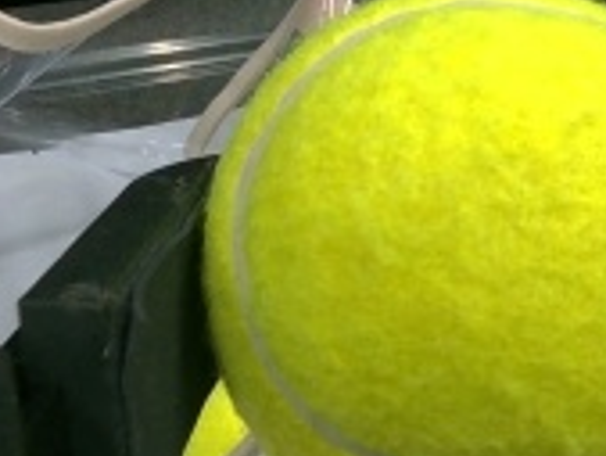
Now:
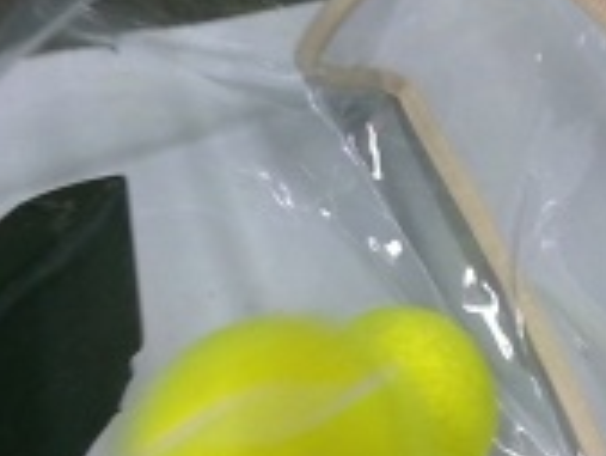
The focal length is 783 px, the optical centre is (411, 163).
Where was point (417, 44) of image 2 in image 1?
hidden
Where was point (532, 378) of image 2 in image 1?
hidden
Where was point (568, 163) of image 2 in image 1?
hidden
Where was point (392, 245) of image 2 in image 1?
hidden
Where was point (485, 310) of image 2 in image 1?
hidden
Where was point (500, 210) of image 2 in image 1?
hidden
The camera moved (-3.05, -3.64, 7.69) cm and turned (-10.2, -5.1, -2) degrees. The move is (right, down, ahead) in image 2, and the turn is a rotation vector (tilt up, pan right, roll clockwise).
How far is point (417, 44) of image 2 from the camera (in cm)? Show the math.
Same point in image 1: hidden, so can't triangulate
Depth by eye ≈ 38.0 cm
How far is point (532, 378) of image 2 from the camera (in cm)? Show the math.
Same point in image 1: hidden, so can't triangulate
Depth by eye ≈ 31.4 cm
